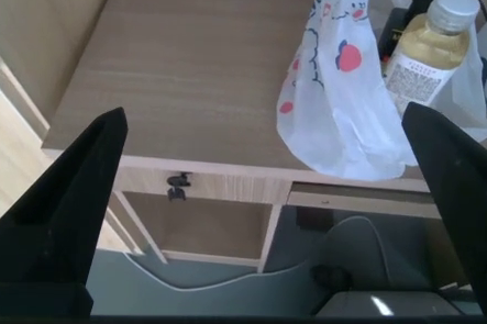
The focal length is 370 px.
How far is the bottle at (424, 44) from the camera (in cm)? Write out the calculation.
Physical span ≈ 6.2 cm
Endpoints: (405, 30), (456, 68)
Apparent span = √((456 - 405)² + (68 - 30)²) = 64 px
Distance = focal length × physical span / apparent span = 370 × 6.2 / 64 = 35.8 cm
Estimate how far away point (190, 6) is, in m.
0.610
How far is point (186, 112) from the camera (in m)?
0.485
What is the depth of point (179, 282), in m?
1.046
